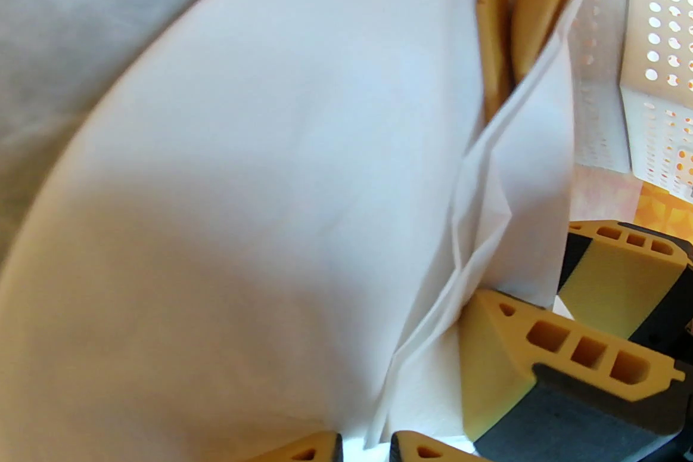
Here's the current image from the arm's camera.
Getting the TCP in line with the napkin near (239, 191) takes 1 cm to the left and 6 cm up.
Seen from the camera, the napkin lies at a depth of 5 cm.
